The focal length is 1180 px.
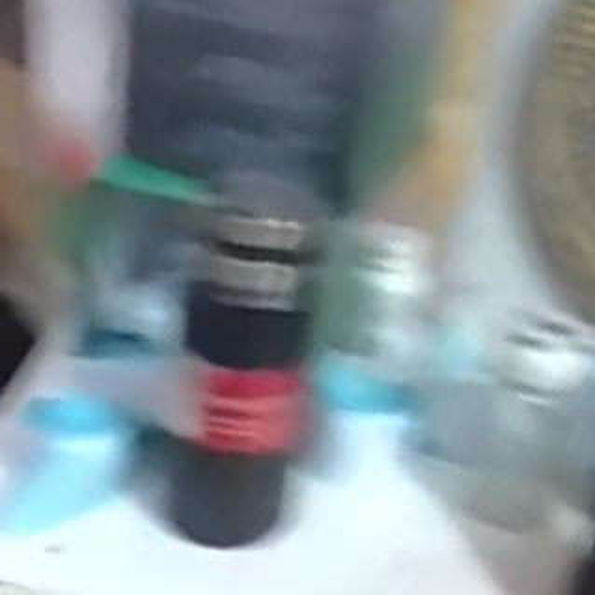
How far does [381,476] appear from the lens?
0.751 meters

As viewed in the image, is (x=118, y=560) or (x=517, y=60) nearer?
(x=118, y=560)

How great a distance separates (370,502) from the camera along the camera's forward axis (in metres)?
0.745

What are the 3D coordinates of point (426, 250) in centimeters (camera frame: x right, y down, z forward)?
(9.0, -3.2, 83.8)

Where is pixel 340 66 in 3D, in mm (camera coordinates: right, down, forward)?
(25, -134, 701)

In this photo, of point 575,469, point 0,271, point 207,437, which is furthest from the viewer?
point 0,271

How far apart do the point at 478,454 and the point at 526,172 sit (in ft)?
0.677

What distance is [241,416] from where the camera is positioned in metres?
0.650

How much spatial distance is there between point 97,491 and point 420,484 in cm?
20.4

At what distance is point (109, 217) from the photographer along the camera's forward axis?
2.545 ft

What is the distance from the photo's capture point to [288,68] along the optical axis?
2.317 ft

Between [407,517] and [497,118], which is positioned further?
[497,118]

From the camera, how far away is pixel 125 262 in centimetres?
79.9

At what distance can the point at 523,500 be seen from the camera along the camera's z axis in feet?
2.425

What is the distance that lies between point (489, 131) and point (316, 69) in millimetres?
170

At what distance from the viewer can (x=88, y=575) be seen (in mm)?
691

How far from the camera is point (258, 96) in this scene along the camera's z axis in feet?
2.345

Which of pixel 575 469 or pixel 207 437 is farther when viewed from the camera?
pixel 575 469

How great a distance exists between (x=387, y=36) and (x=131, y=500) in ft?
1.032

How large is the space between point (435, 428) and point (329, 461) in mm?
72

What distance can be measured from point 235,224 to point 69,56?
36.83 inches

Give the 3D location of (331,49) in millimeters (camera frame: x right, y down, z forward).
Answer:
(19, -144, 702)

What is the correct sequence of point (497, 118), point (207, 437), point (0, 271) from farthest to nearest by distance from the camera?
point (0, 271) > point (497, 118) > point (207, 437)
